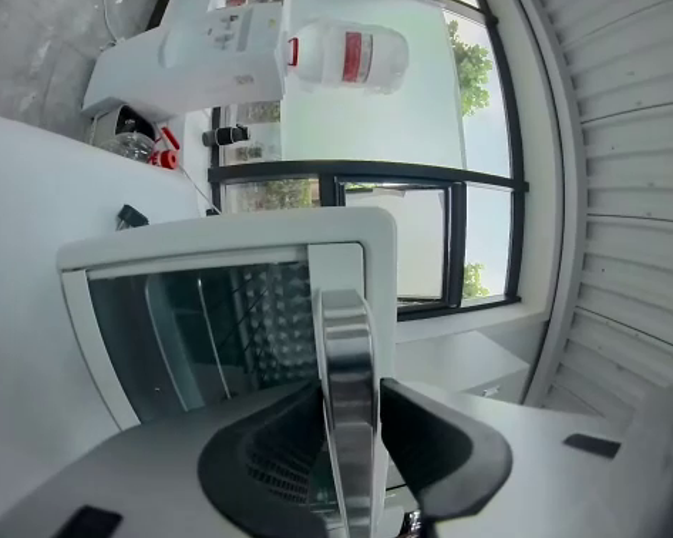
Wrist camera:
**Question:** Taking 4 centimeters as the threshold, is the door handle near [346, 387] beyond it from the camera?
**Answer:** Yes.

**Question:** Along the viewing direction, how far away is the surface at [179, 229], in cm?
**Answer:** 11.1 centimeters.

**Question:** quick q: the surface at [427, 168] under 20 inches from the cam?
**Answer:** No.

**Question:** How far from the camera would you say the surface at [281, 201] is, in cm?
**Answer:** 127.8 centimeters.

